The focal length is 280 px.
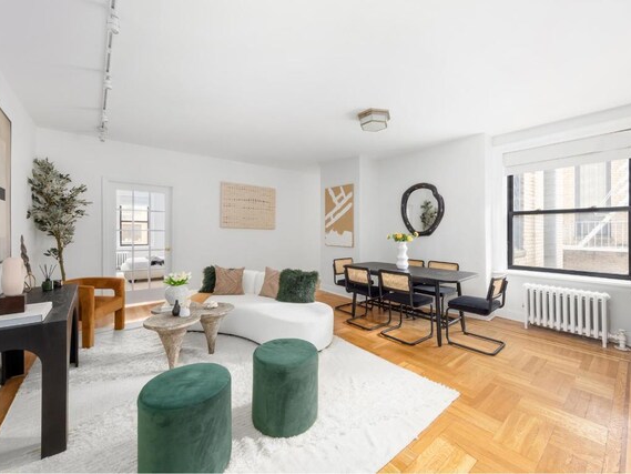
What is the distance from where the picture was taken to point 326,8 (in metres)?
1.77

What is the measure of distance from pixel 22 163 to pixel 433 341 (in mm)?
5110

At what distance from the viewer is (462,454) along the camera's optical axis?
1629 millimetres

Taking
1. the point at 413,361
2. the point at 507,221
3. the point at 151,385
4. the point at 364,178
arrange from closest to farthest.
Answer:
1. the point at 151,385
2. the point at 413,361
3. the point at 507,221
4. the point at 364,178

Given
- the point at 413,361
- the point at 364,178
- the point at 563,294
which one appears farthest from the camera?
the point at 364,178

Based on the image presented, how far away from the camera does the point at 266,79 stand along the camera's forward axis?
260cm

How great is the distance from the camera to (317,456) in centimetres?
158

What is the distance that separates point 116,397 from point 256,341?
4.18 feet

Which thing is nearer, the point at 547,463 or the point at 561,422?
the point at 547,463

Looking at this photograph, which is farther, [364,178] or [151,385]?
[364,178]

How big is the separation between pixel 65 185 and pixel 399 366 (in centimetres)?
495

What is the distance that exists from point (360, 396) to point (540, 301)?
9.62ft

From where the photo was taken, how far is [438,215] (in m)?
4.53

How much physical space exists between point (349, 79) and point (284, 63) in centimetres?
61

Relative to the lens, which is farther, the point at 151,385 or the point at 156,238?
the point at 156,238

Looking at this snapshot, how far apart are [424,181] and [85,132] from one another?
5.23 m

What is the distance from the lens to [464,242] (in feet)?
14.0

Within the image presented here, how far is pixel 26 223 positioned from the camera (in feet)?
11.4

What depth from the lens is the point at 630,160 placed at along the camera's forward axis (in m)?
3.22

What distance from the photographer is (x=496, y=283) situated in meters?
3.00

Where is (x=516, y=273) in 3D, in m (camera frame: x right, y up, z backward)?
(2.79, -0.51, -3.95)

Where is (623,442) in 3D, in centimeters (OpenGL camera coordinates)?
(187, -125, -172)

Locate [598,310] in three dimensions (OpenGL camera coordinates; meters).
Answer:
(3.18, -0.82, -3.19)
